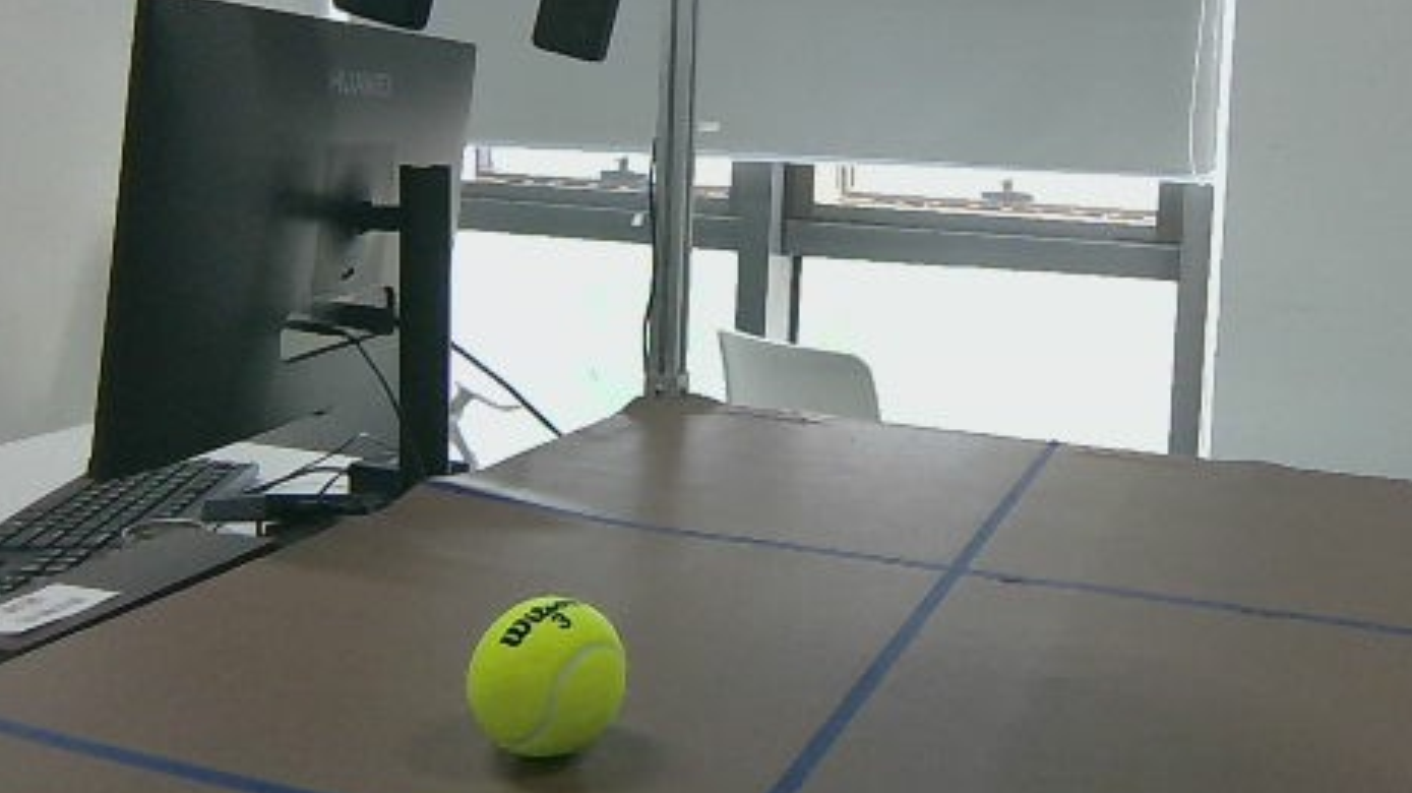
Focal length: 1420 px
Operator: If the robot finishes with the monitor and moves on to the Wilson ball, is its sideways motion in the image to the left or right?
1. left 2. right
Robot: 2.
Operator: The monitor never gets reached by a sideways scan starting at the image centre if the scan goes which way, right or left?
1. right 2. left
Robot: 1.
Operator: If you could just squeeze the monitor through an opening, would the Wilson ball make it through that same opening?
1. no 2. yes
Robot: 2.
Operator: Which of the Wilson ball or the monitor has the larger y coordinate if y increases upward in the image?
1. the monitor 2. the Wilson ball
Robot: 1.
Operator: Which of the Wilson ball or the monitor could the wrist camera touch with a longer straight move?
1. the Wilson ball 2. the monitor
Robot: 2.
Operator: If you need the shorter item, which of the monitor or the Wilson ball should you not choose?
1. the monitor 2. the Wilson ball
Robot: 1.
